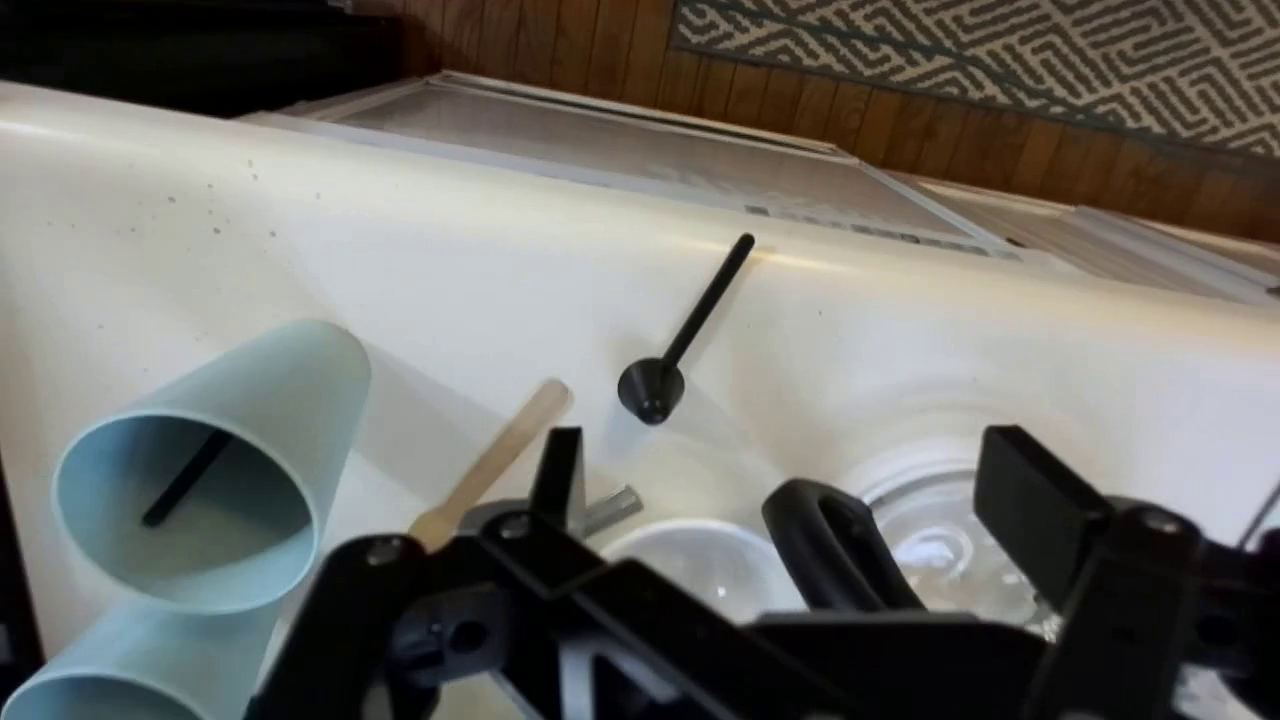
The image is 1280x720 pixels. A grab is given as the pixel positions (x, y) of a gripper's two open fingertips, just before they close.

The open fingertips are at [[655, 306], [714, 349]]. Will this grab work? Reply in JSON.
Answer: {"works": true}

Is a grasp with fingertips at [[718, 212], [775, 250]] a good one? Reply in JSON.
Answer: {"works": false, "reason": "off_balance"}

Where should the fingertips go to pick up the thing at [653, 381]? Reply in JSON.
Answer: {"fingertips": [[665, 304], [712, 339]]}

